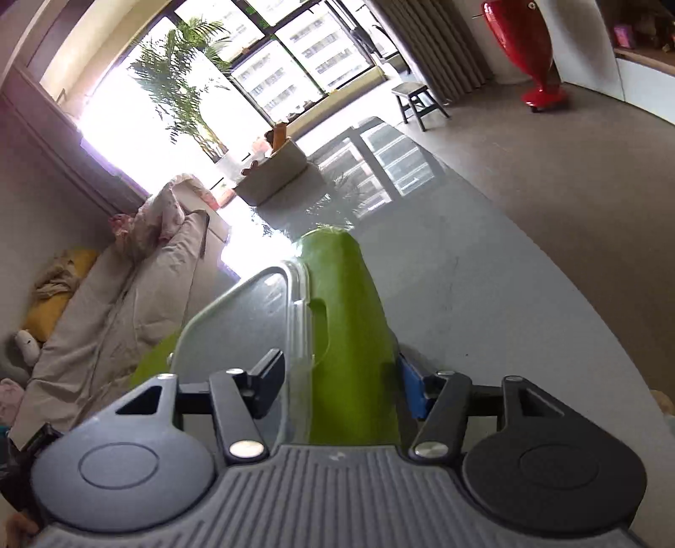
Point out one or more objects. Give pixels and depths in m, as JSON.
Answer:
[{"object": "container", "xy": [350, 321], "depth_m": 0.127}, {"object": "tabletop", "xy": [485, 287], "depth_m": 0.291}]

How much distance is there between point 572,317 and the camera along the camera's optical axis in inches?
8.58

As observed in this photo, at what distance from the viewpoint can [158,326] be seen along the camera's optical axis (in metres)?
1.033

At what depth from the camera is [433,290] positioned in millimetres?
329

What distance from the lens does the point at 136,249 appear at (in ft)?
5.323

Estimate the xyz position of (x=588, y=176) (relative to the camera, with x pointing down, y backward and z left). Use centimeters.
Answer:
(-33.5, -70.1, -76.2)

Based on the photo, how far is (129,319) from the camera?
40.55 inches

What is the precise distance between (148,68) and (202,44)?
23.40 inches

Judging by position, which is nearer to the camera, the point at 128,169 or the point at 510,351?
the point at 510,351

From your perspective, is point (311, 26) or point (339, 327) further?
point (311, 26)

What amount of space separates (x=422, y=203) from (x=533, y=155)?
817 mm

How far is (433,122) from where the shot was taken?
1485 mm

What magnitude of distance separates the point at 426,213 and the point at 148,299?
1122 millimetres

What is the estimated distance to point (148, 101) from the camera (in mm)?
2278

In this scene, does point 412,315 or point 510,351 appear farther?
point 412,315

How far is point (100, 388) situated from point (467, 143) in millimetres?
1739

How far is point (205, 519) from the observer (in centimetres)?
3.6

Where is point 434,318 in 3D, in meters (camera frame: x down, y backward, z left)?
(0.033, -0.308, -0.095)
